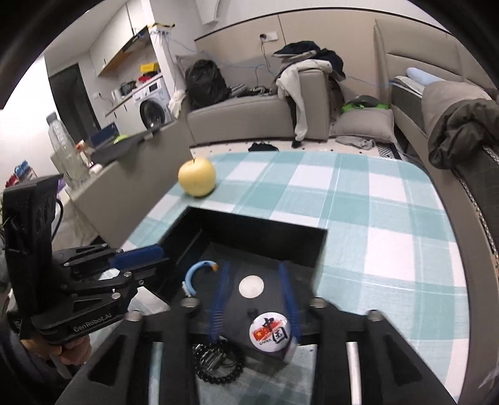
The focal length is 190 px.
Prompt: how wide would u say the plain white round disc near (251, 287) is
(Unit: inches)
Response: 1.2 inches.

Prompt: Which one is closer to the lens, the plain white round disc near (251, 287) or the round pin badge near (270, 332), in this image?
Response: The round pin badge.

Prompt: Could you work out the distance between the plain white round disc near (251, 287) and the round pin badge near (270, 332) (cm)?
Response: 6.2 centimeters.

